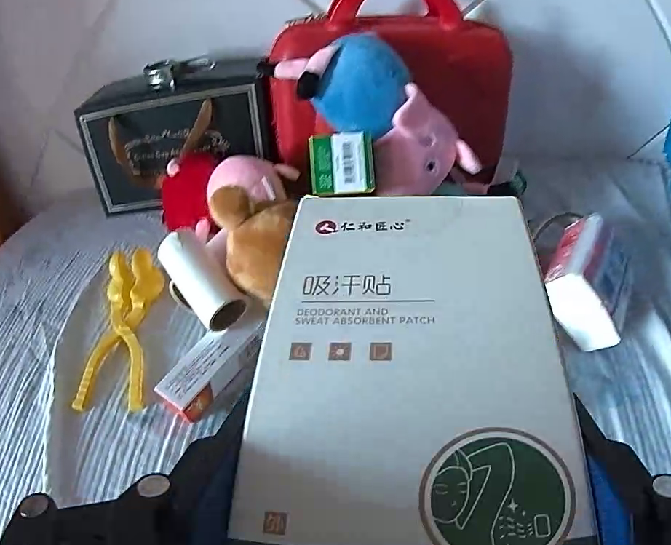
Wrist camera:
point (118,335) camera distance - 43 centimetres
viewer distance to point (460,313) - 10 centimetres
point (482,511) distance to camera - 7 centimetres
farther from lens, point (297,4) or point (561,271) - Point (297,4)
